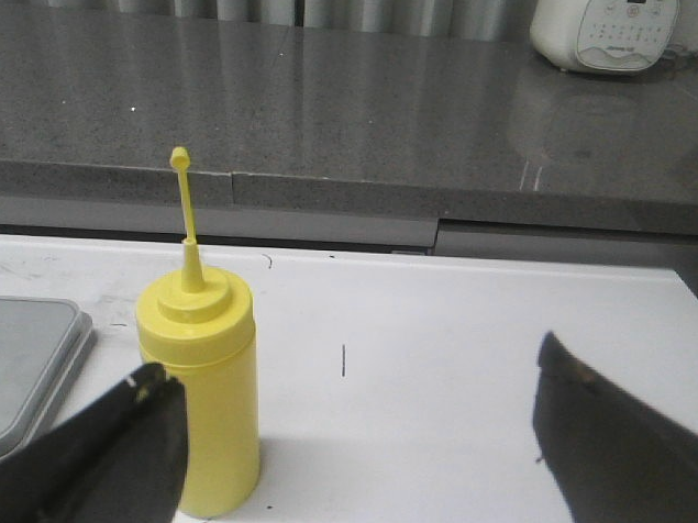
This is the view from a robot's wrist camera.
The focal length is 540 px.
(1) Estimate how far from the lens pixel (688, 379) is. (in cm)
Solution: 49.7
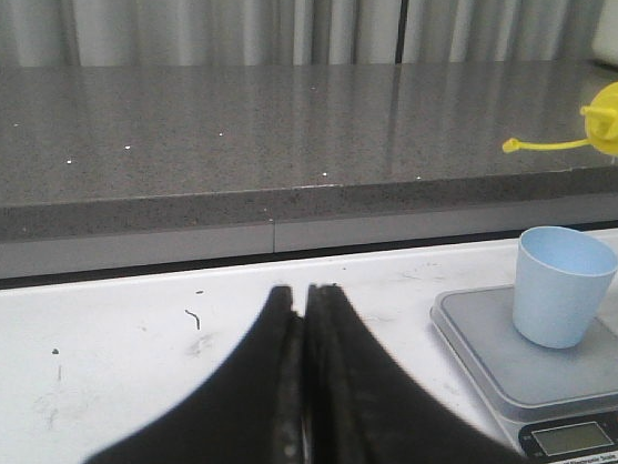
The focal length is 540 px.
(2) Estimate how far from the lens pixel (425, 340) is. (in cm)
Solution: 53.2
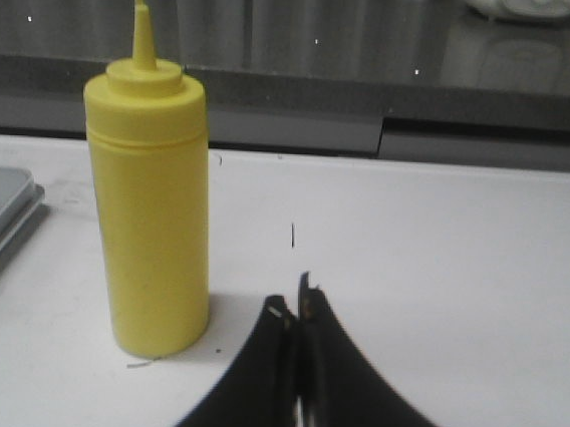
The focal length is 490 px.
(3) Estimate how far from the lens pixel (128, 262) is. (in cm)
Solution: 27.7
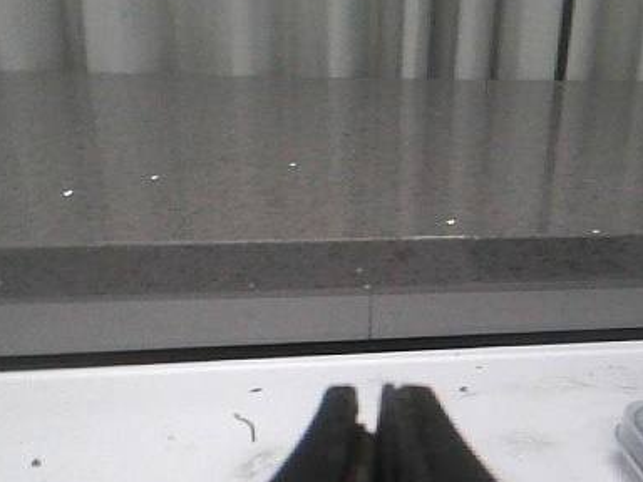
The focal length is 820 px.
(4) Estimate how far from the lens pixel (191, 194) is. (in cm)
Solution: 67.7
